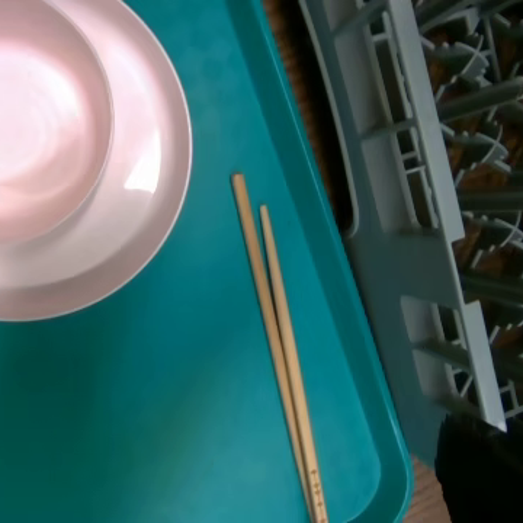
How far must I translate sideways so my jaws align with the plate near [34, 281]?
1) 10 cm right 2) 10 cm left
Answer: 2
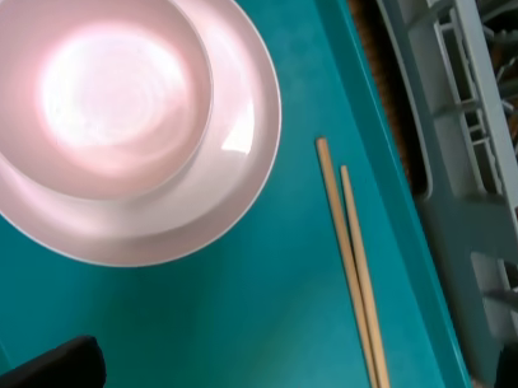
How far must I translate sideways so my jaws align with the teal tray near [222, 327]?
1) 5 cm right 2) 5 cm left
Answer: 2
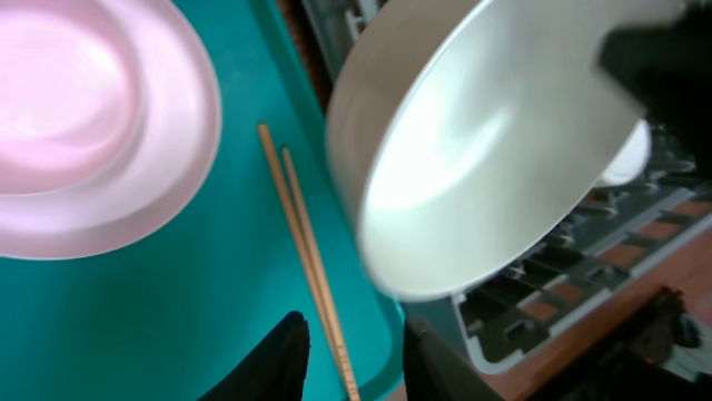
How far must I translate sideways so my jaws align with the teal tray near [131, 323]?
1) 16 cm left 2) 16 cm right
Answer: 1
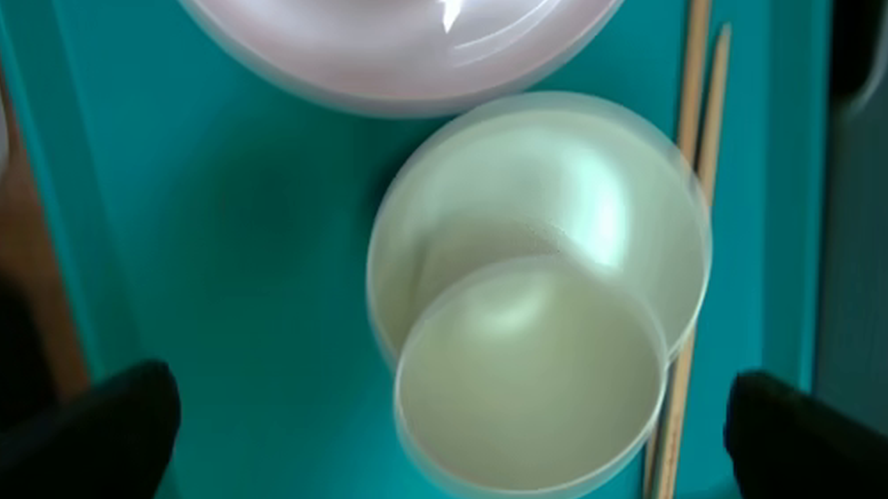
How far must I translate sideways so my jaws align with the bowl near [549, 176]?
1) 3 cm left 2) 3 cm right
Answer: 2
